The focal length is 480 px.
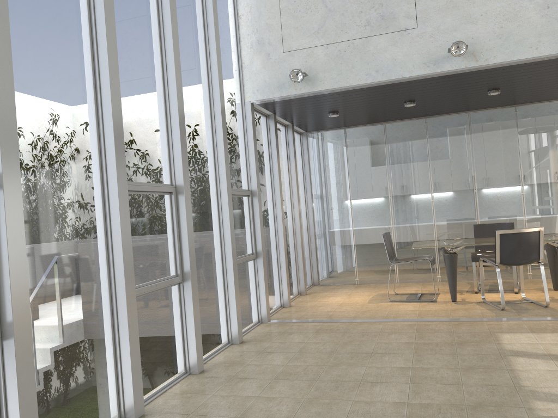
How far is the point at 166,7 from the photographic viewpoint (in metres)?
4.15

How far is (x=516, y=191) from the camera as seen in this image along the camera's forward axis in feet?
24.6

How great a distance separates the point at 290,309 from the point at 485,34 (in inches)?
159

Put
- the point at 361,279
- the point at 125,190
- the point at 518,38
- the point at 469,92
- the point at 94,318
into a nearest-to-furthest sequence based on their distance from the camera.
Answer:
the point at 94,318 → the point at 125,190 → the point at 518,38 → the point at 469,92 → the point at 361,279

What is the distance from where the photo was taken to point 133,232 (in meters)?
3.57

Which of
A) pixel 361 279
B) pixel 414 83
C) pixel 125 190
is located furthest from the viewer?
pixel 361 279

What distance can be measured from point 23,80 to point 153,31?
163 cm

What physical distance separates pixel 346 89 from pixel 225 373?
11.1ft

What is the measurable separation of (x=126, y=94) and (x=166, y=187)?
803 millimetres

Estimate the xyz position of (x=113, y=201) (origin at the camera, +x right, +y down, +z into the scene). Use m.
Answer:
(-1.12, -0.05, 3.26)

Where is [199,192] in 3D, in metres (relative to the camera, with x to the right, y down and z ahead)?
(-0.77, -0.16, 4.63)

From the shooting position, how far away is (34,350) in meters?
2.62

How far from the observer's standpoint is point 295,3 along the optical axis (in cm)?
569

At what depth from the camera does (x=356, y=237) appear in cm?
824

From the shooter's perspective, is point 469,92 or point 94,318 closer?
point 94,318

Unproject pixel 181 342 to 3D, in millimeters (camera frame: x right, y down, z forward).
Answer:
(-826, 1137, 4106)

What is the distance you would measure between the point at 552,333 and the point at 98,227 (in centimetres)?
406

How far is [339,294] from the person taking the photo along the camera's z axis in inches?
291

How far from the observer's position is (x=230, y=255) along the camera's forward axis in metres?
4.99

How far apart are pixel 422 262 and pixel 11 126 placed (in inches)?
266

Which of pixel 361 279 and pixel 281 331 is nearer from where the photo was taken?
pixel 281 331

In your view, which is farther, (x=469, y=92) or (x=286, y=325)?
(x=469, y=92)

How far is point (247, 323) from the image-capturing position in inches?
218
